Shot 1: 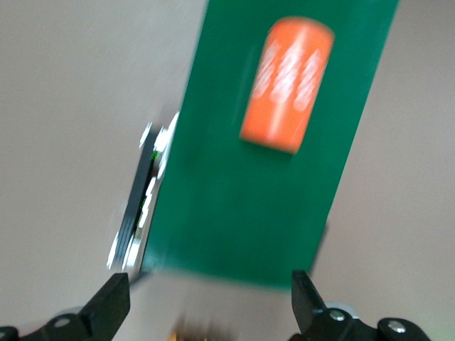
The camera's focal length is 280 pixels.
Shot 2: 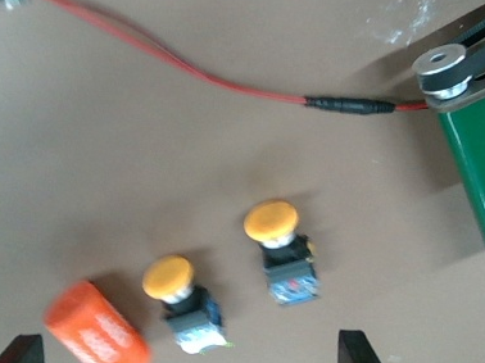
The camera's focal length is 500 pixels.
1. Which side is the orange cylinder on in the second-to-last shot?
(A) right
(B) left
(A) right
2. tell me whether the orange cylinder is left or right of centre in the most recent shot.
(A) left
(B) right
(A) left
